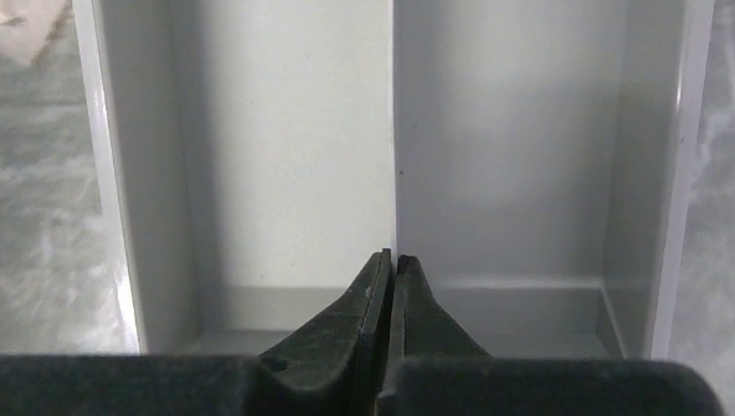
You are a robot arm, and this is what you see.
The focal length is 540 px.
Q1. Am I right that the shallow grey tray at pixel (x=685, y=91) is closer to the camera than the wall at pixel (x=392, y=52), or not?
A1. yes

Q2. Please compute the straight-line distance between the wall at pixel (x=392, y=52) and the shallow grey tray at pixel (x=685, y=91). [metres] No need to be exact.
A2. 0.09

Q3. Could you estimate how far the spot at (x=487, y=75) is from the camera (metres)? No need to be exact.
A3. 0.18

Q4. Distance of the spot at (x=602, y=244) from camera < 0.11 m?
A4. no

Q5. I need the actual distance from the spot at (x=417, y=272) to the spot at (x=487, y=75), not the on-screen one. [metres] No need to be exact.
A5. 0.08

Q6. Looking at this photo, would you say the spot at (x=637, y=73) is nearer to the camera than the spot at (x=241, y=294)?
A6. yes

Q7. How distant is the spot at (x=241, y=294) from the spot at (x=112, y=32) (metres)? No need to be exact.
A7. 0.10

